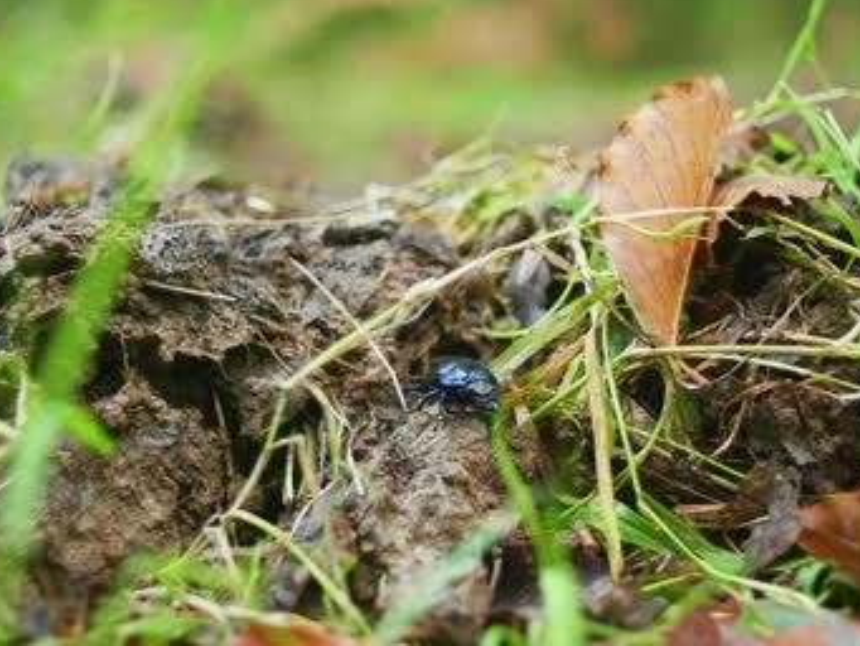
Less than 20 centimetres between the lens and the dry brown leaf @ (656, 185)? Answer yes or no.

no

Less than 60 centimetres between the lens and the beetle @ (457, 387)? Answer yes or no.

yes

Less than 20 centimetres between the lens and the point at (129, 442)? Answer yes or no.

no

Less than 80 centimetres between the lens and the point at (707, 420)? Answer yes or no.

yes

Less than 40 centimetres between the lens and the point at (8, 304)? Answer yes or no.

yes

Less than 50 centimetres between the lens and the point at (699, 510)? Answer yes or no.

yes

